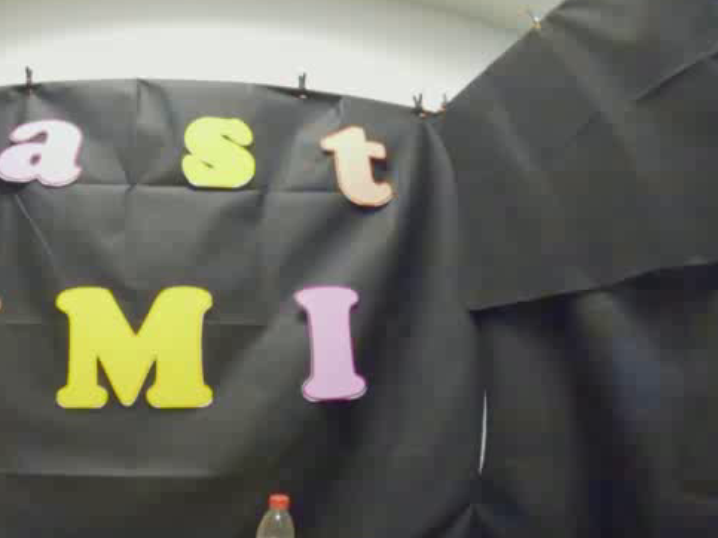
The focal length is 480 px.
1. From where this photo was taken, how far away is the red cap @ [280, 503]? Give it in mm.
664mm
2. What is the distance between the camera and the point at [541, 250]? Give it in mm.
1148mm
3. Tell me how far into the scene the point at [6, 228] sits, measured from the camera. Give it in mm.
915mm
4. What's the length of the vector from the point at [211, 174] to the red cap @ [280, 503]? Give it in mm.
914mm
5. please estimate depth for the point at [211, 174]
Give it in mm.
1185mm
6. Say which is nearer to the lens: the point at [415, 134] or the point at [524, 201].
The point at [524, 201]
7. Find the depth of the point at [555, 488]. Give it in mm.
959mm
